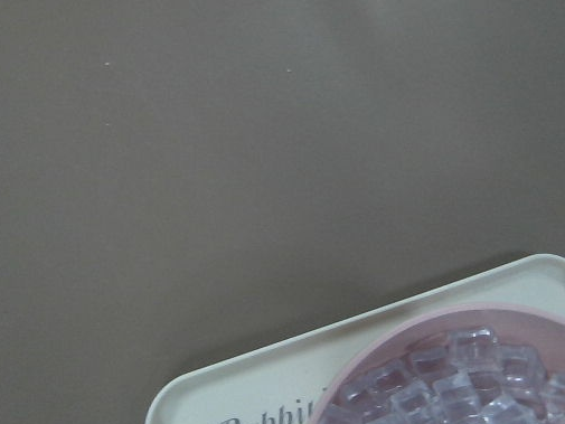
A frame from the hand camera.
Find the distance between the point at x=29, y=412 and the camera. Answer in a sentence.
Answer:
The scene depth at the point at x=29, y=412 is 31.0 cm.
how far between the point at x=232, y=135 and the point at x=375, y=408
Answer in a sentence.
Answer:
Measured point to point, the point at x=232, y=135 and the point at x=375, y=408 are 19.8 cm apart.
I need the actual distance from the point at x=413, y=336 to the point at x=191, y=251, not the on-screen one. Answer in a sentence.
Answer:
The distance separating the point at x=413, y=336 and the point at x=191, y=251 is roughly 14.9 cm.
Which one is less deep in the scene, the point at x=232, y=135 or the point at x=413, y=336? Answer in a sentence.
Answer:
Comparing the point at x=232, y=135 and the point at x=413, y=336, the smaller distance from the camera belongs to the point at x=413, y=336.
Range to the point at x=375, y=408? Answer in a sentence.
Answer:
The point at x=375, y=408 appears at a camera distance of 28.3 cm.
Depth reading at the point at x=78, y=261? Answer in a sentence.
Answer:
The point at x=78, y=261 is at a depth of 33.2 cm.
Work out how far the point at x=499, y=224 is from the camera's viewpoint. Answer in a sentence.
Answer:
In this image, the depth of the point at x=499, y=224 is roughly 36.6 cm.
